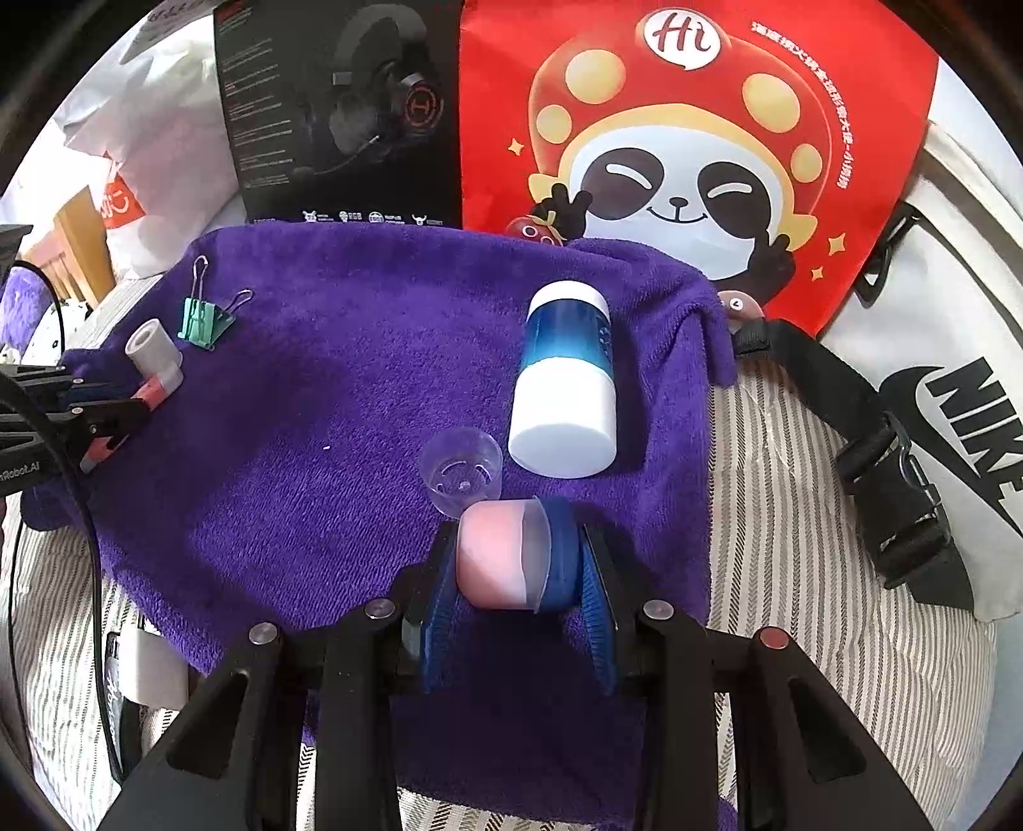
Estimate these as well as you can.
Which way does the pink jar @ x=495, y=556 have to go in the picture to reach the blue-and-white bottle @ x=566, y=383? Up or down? up
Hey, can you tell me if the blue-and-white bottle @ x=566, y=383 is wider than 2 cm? Yes
